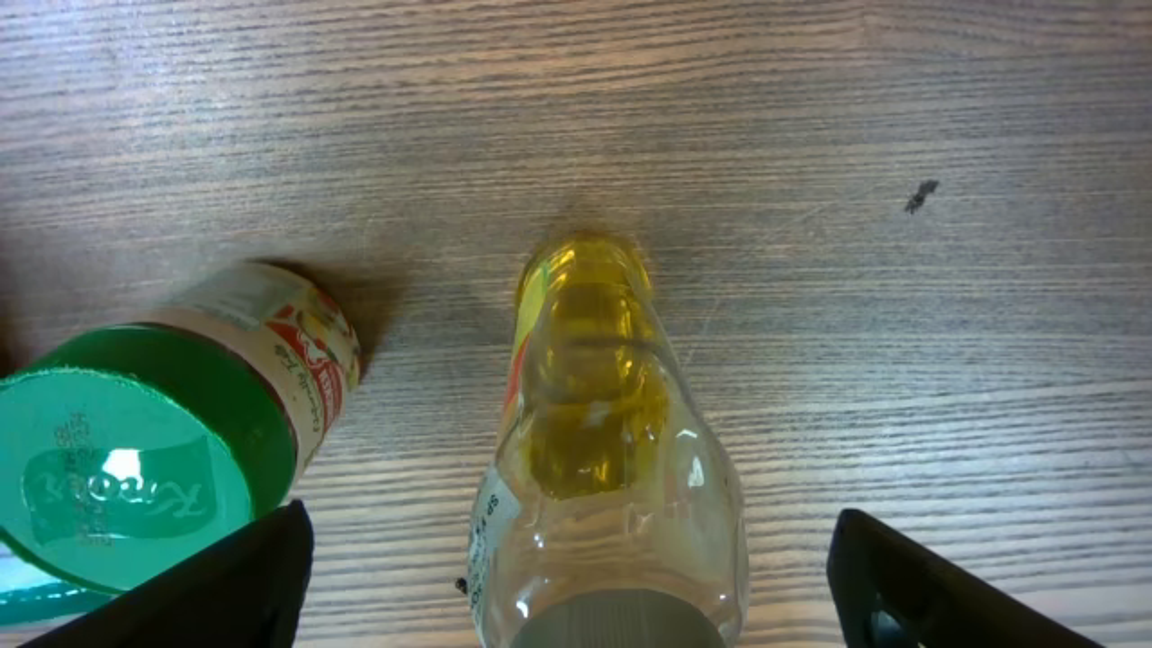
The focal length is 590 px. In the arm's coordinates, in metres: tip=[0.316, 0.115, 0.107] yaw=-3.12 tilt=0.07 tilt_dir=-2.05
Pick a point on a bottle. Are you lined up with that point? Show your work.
Bottle: at (605, 542)
Spot straight below the gripper: (559, 301)
Gap right in the picture ≈ 0.004 m
Gap up in the picture ≈ 0.013 m (as if seen from straight overhead; perspective puts the point's pixel below the landing spot)
Picture right, in the arm's axes = (cos(yaw), sin(yaw)) = (cos(-3.12), sin(-3.12)) = (-1.000, -0.022)
Picture up, in the arm's axes = (-sin(yaw), cos(yaw)) = (0.022, -1.000)
Move = gap right × picture right + gap up × picture up = 0.004 × (-1.000, -0.022) + 0.013 × (0.022, -1.000) = (-0.004, -0.013) m
New position = tip + move = (0.316, 0.115) + (-0.004, -0.013) = (0.312, 0.102) m
Distance to move = √((-0.004)² + (-0.013)²) = 0.014 m
Lined up (within 0.02 m)? 0.014 < 0.02, so yes
